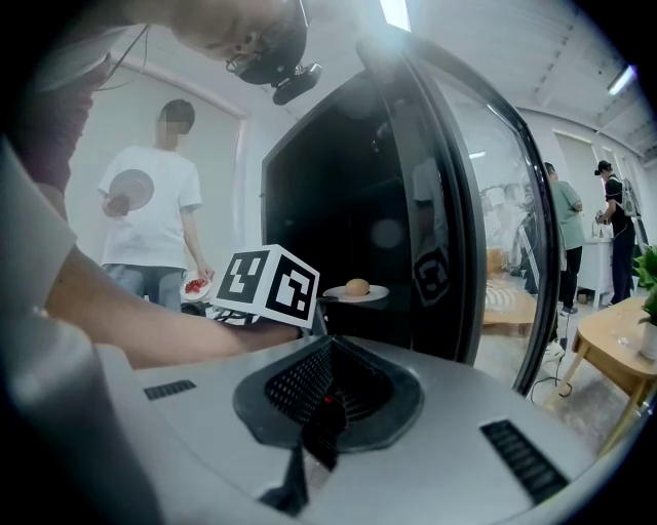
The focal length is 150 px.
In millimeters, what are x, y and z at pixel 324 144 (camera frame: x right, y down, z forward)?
(-16, -221, 260)

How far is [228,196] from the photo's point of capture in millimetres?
1292

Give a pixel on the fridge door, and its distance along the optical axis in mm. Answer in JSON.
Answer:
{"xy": [452, 206], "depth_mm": 84}

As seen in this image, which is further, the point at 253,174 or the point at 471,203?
the point at 253,174

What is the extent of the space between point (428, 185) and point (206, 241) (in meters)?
1.52

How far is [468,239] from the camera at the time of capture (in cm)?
7.9

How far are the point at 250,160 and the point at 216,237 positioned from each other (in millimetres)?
889

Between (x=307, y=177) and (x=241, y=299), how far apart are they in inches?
13.08

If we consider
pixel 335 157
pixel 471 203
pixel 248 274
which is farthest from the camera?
pixel 335 157

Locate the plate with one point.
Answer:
[375,294]

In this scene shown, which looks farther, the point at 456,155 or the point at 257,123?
the point at 257,123

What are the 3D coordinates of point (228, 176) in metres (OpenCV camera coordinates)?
(-1.054, -0.819, 1.283)

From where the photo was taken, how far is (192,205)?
0.56 m

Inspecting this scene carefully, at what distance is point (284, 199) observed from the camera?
1.216 feet

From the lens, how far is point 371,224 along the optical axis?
47.2 cm

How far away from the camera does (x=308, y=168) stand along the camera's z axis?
1.069 feet

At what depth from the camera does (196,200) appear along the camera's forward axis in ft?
1.88

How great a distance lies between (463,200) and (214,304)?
0.687 feet

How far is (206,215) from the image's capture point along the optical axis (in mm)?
1107

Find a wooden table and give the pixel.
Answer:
(616, 339)
